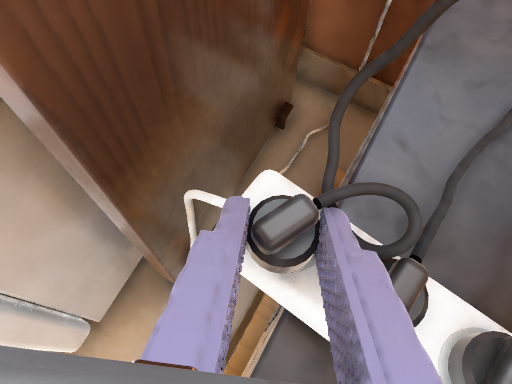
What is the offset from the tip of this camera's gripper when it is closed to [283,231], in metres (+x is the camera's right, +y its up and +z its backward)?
(-0.001, 0.000, 0.026)

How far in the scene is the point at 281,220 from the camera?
0.183 metres

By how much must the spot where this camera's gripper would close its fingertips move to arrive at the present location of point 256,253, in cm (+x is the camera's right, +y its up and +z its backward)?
(-1.2, -1.1, 1.3)

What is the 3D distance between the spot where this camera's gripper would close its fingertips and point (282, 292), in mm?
38

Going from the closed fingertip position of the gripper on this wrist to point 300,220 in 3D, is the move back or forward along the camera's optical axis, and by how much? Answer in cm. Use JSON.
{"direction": "back", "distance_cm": 2.4}

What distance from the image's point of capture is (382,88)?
0.766 meters

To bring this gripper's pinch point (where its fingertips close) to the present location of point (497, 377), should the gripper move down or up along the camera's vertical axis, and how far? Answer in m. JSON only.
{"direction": "down", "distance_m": 0.058}

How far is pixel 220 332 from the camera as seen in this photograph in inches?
4.12

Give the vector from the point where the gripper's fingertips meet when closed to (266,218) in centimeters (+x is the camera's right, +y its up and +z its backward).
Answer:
(-0.8, 0.5, 2.3)

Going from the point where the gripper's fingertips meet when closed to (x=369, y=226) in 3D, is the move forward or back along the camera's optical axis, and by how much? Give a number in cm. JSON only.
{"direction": "forward", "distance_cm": 6.3}

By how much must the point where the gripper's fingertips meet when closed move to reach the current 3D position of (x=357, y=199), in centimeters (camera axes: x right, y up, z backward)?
(5.1, 1.1, -7.0)

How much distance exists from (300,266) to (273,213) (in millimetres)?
33

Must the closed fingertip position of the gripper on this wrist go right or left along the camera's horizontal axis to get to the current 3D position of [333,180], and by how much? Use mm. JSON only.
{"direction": "right", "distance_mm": 26}

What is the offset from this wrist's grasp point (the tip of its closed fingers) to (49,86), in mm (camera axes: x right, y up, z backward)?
(-114, 68, -11)

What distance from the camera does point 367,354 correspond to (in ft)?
0.338

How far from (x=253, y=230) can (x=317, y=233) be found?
3.2 cm

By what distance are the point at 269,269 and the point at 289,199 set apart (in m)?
0.036

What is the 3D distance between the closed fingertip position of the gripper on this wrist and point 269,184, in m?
0.039

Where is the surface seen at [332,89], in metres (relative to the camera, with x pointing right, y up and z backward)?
(0.145, 0.194, -0.836)

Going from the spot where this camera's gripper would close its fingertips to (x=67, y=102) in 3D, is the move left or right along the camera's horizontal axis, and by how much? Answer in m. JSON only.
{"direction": "left", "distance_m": 0.113}
